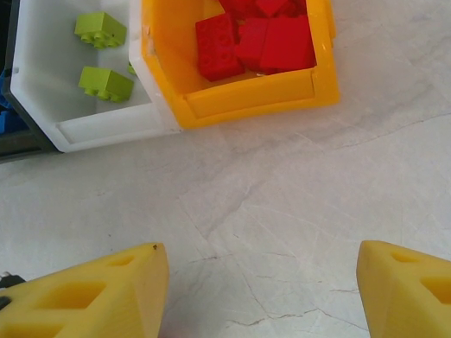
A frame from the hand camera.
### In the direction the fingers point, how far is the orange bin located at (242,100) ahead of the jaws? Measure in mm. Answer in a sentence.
The approach depth from the fingertips to the orange bin located at (242,100) is about 155mm.

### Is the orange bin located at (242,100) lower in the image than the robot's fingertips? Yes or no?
No.

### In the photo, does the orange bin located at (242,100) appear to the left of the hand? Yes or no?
yes

